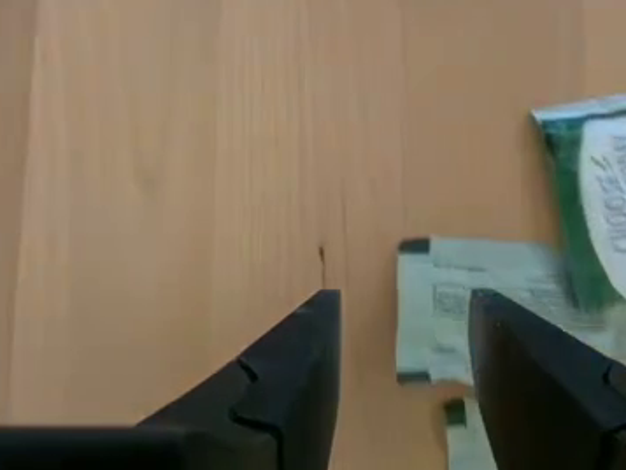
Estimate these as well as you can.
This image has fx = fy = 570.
Give me the range from the camera to the spot at pixel 526,149. Use mm.
137 millimetres
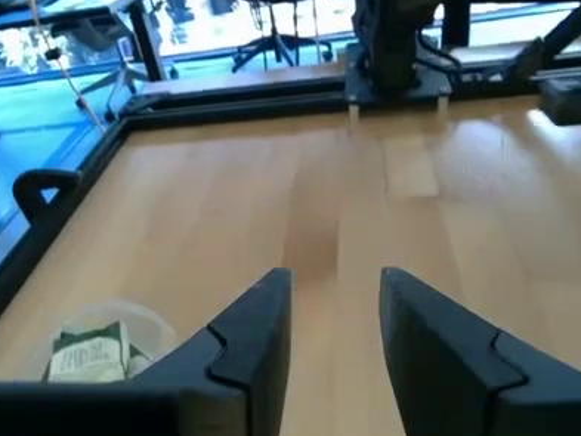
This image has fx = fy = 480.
Give me the range from the camera to the spot at pixel 36,234. Use mm.
469 millimetres
